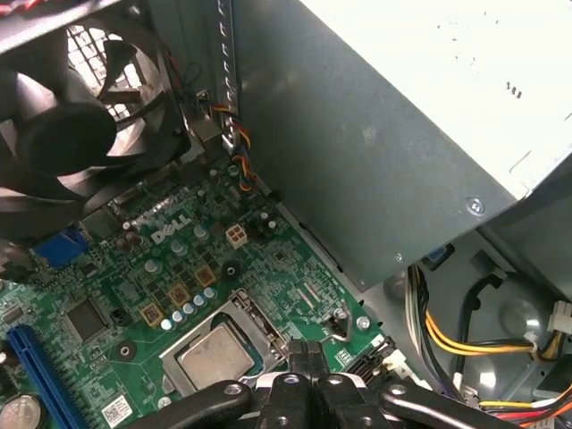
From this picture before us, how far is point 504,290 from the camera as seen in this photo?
23.9 centimetres

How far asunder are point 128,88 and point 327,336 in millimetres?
172

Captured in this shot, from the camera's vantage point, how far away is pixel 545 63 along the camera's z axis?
0.110 meters

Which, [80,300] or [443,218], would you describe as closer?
[443,218]

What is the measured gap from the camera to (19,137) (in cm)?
12.2

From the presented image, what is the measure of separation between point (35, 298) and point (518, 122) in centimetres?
25.1

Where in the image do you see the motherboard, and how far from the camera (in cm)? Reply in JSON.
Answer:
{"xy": [108, 277], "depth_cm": 21.3}

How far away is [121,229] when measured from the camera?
0.223 meters

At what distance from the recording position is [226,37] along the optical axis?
167 mm

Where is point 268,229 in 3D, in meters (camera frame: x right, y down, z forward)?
(-0.011, 0.006, 0.229)

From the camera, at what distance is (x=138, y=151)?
0.574 feet

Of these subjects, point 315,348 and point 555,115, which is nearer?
point 555,115

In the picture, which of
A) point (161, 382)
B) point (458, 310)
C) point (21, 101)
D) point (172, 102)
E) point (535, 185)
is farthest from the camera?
point (458, 310)

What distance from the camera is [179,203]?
23.4cm

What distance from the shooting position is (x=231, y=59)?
0.176 m

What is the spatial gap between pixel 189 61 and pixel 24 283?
16.2cm

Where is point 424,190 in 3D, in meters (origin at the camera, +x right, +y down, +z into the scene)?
(0.048, -0.010, 0.121)

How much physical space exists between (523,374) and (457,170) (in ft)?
0.614
